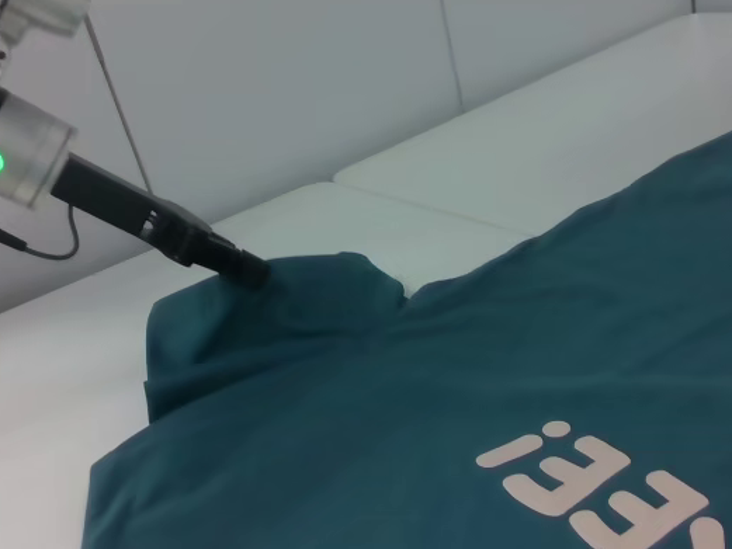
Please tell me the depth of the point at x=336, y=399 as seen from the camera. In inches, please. ~19.7 in
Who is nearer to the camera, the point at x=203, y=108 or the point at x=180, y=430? the point at x=180, y=430
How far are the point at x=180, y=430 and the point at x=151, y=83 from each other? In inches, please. ~17.3 in
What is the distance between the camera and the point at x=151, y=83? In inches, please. ~32.7 in
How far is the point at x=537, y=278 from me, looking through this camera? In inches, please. ~22.7 in
